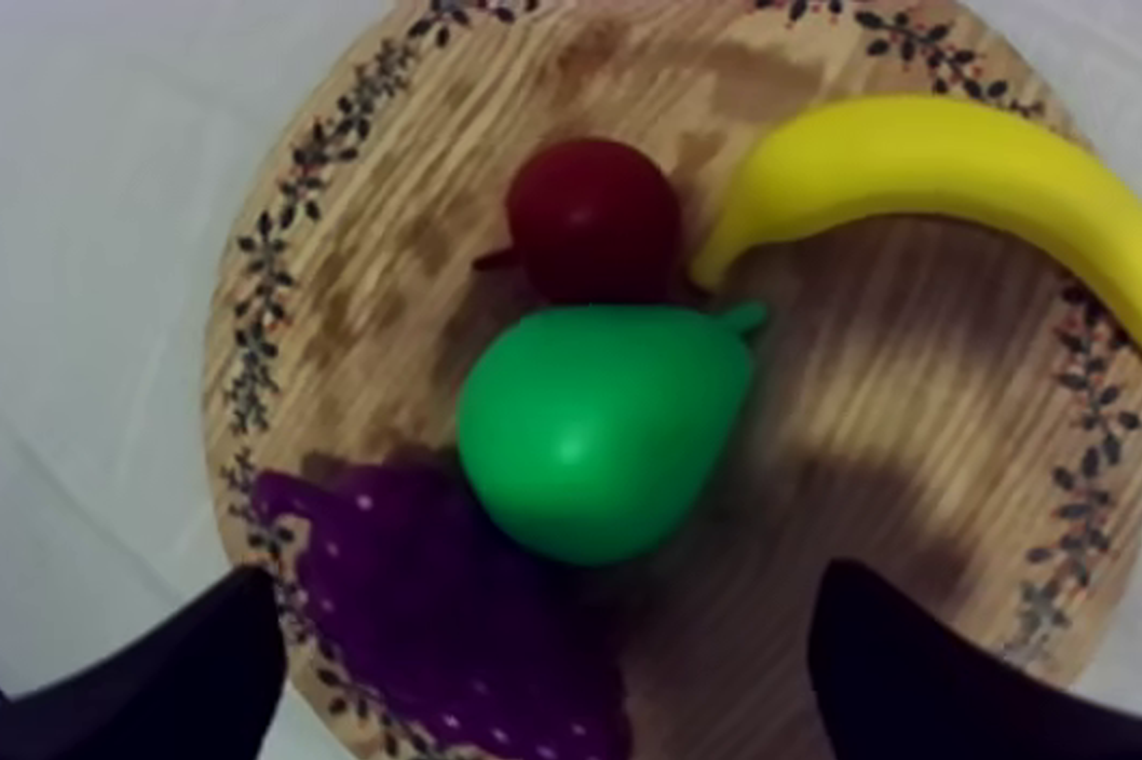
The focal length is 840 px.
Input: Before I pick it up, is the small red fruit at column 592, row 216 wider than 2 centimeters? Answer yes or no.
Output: yes
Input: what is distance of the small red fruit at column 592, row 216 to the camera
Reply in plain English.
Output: The camera depth at the small red fruit at column 592, row 216 is 21.3 centimeters.
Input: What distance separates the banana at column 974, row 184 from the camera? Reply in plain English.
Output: The camera's distance to the banana at column 974, row 184 comes out to 19.8 centimeters.
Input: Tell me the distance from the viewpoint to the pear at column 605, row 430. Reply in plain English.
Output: From the viewpoint of this photo, the pear at column 605, row 430 is 20.0 centimeters away.
